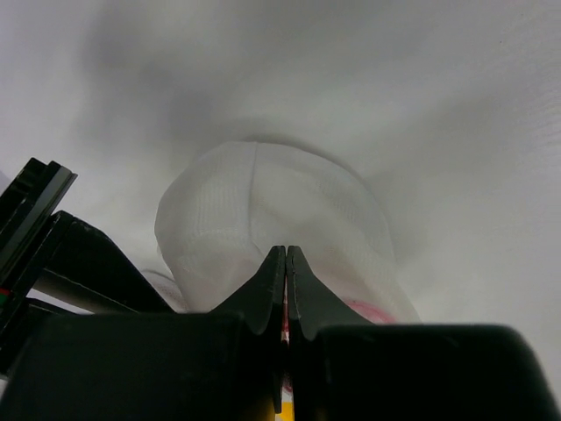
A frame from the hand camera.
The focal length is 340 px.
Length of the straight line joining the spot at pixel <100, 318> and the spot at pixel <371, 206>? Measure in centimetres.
18.9 cm
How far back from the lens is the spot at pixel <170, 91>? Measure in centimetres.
22.2 cm
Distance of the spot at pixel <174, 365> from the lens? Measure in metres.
0.031 m
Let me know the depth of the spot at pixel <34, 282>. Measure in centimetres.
11.1 cm
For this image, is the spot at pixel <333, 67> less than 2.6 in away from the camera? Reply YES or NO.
NO
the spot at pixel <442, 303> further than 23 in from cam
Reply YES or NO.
NO
